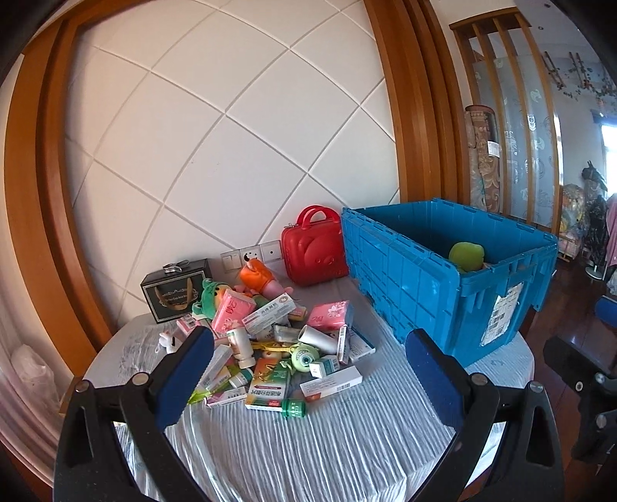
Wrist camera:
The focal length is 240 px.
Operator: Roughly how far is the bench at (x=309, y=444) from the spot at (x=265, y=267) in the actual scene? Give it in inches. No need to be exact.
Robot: 22in
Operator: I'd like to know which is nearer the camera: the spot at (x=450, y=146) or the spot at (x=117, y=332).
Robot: the spot at (x=117, y=332)
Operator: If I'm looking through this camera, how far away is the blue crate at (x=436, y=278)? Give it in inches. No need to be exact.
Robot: 12in
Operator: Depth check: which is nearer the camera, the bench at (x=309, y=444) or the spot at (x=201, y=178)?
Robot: the bench at (x=309, y=444)
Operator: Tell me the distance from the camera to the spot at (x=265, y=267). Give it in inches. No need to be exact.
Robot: 31in
